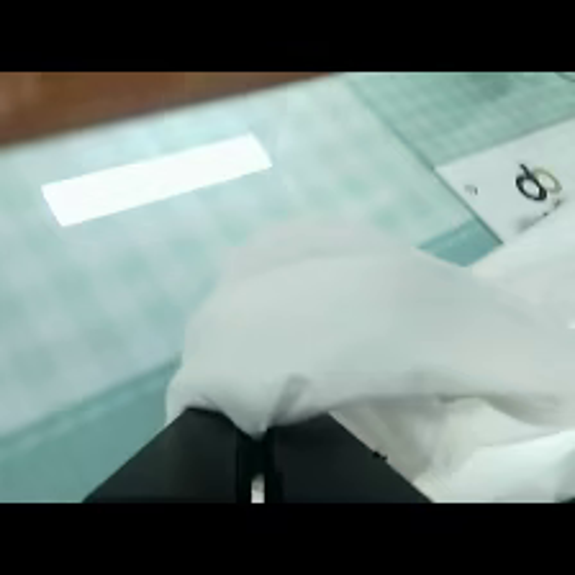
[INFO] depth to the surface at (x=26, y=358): 64 centimeters.
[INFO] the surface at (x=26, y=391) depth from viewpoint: 62 centimeters.
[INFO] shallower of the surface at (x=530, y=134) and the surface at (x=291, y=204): The surface at (x=291, y=204).
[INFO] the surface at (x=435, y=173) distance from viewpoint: 101 centimeters.
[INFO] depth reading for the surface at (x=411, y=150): 103 centimeters.
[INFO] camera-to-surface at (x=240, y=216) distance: 84 centimeters.
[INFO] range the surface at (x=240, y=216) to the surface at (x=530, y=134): 66 centimeters.
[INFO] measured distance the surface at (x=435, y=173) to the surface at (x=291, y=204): 28 centimeters.
